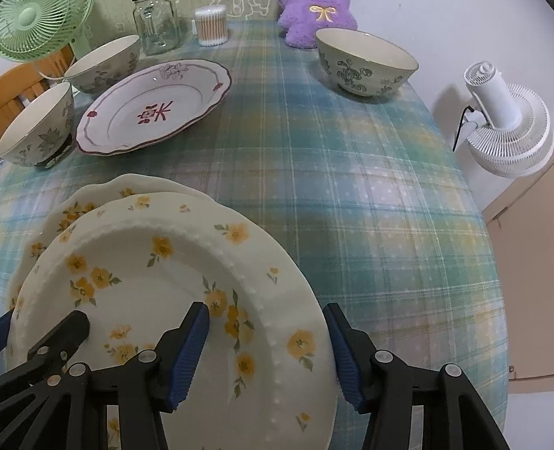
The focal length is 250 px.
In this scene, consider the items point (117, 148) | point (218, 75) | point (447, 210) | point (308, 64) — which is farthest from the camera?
point (308, 64)

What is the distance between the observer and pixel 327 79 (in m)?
0.28

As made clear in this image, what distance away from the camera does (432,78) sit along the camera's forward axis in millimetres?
484

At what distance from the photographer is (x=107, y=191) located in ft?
0.48

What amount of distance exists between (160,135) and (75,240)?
105mm

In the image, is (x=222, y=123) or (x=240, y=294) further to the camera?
(x=222, y=123)

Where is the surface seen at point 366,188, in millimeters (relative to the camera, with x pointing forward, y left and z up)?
(197, -75, 31)

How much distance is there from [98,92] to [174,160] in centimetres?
21.0

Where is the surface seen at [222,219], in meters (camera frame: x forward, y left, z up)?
(0.125, 0.028, 0.003)

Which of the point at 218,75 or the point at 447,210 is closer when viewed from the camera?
the point at 447,210

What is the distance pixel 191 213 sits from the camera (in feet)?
0.42

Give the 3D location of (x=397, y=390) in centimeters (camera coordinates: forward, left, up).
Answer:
(5.6, -3.7, -4.8)

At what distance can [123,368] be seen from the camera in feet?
0.19

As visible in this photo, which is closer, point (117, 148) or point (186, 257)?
point (186, 257)

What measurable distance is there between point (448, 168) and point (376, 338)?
20.3 cm

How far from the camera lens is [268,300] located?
0.10 m

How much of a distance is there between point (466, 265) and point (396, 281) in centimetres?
7.9

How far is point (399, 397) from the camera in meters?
0.05

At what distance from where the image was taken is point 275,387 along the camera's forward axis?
8.2cm

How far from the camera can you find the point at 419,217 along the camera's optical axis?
0.19m

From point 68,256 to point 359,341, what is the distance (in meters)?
0.17

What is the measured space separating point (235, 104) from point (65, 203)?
19.4 cm

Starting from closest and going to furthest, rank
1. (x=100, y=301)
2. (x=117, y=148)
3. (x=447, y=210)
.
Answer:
(x=100, y=301) → (x=117, y=148) → (x=447, y=210)
